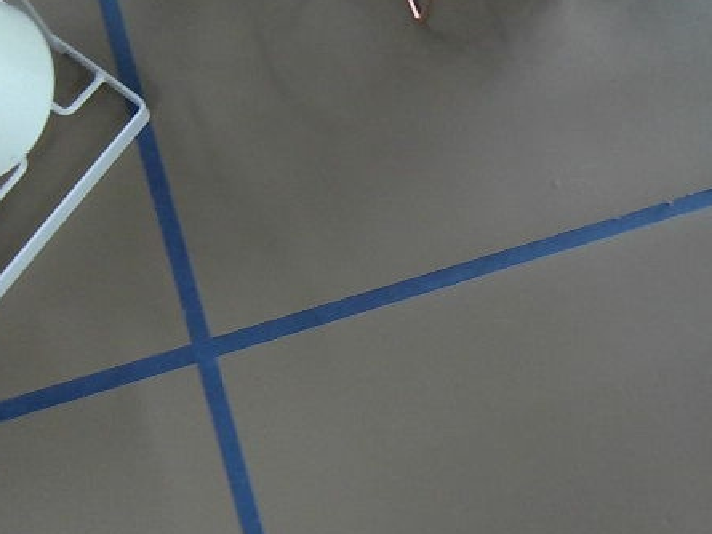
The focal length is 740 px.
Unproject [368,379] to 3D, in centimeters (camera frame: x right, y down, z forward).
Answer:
(0.7, 5.9, 38.6)

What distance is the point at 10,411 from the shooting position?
1.233ft

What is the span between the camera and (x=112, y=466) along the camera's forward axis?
0.374 metres

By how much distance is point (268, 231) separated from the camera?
397mm

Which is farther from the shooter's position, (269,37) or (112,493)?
(269,37)

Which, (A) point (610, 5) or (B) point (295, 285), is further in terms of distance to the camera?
(A) point (610, 5)

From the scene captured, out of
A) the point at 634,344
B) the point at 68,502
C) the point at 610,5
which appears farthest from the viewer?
the point at 610,5

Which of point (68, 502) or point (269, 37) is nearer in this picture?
point (68, 502)

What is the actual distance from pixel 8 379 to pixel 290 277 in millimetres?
145

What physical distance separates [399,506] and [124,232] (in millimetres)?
198

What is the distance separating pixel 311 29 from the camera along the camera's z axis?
1.366 ft

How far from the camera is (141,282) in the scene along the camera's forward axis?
38.9cm

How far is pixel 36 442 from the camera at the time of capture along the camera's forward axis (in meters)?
0.374

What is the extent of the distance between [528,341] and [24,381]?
256mm

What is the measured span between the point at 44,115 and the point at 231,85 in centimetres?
12.4

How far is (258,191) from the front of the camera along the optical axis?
0.400 metres

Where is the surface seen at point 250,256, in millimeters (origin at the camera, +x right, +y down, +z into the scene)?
(-55, -5, 394)

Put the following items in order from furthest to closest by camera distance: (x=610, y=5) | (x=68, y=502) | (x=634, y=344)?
(x=610, y=5) > (x=634, y=344) > (x=68, y=502)

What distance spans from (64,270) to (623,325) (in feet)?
0.964

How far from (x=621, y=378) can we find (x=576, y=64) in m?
0.180

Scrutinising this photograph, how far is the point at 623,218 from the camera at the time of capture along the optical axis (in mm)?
407

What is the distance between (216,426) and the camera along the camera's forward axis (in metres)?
0.379

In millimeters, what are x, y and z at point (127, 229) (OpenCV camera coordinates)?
(-117, -19, 393)
